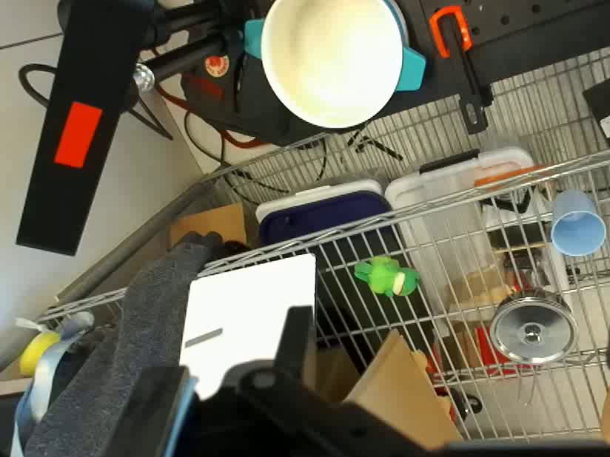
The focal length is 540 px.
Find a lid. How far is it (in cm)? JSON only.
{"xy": [533, 327], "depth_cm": 64.8}
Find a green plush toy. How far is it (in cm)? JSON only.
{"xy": [391, 279], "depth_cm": 65.7}
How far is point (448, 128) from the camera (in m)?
1.254
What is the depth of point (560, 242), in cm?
54.2
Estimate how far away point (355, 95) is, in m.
0.501
